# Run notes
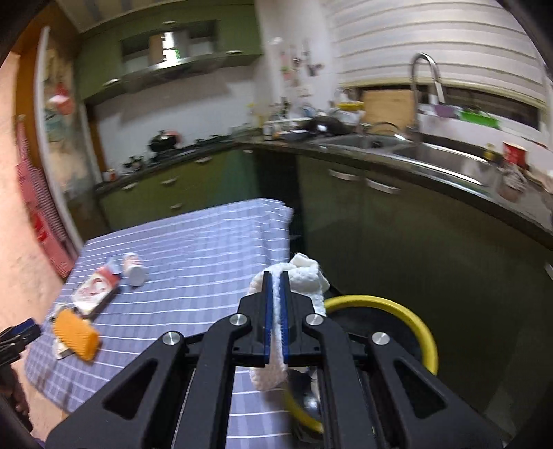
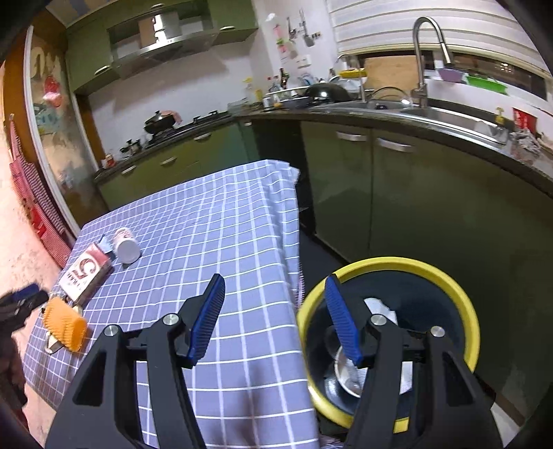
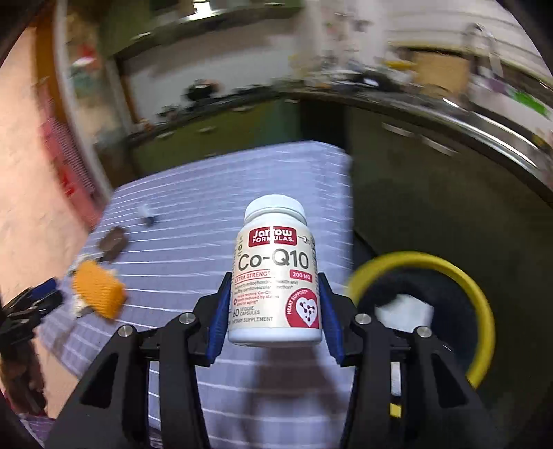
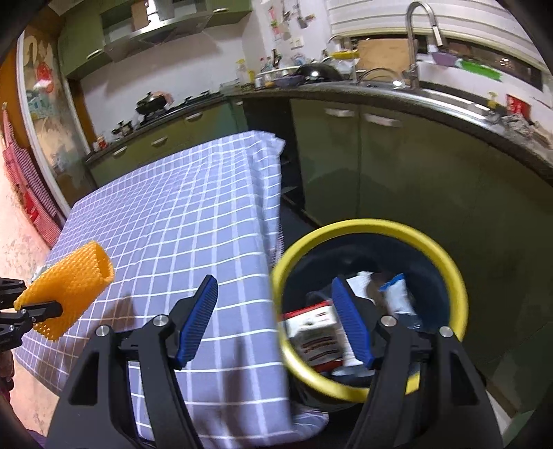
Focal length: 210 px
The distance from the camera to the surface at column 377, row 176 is 2.0 ft.
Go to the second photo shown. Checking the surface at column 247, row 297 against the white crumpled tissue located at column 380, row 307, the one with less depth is the surface at column 247, row 297.
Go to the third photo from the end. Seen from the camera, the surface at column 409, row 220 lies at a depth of 1.9 ft.
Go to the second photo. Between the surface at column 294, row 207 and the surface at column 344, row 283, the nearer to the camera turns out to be the surface at column 344, row 283.
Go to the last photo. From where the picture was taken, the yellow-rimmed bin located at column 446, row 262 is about 0.6 ft away.
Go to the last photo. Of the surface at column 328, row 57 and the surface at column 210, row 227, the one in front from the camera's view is the surface at column 210, row 227.
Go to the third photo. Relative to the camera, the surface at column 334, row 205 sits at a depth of 1.2 ft.
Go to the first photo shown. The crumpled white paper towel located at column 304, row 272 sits 0.4 ft from the camera.
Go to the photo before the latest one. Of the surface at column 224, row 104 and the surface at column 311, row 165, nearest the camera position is the surface at column 311, row 165.
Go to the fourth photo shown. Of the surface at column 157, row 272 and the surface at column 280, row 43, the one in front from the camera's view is the surface at column 157, row 272.
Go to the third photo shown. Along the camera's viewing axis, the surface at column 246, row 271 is 0.3 ft out.
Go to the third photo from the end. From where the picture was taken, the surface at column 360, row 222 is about 2.7 ft away.
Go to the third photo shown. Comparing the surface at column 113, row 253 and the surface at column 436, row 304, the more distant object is the surface at column 113, row 253.
